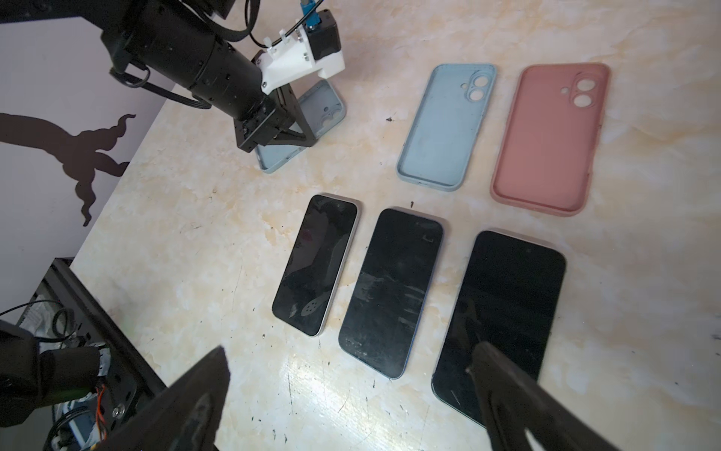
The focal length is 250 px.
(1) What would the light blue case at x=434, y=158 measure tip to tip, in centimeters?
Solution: That's around 15.4 centimeters.
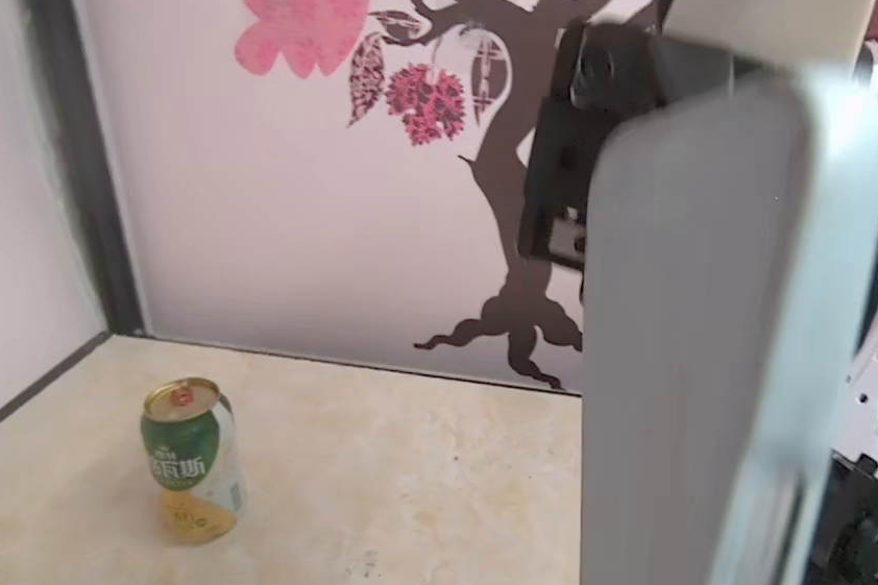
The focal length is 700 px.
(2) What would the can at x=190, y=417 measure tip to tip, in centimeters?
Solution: That's around 12.5 centimeters.
